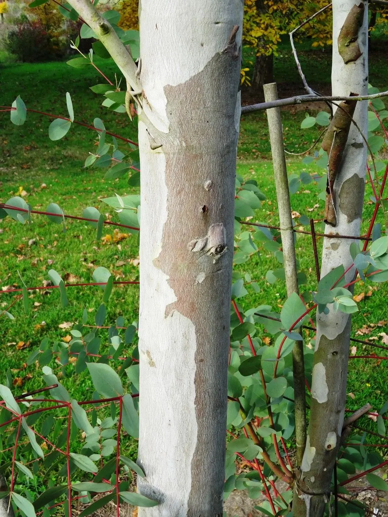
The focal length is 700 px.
the slender tree branch seen at (287, 263) camera depth:
1.272 m
farther item, the spot at (205, 438) vs the hanging bark ribbon seen at (336, 152):
The hanging bark ribbon seen at (336, 152)
the spot at (289, 309) camera distance:
1.154 m
the hanging bark ribbon seen at (336, 152) to the slender tree branch seen at (287, 263) straight line:
0.222 m
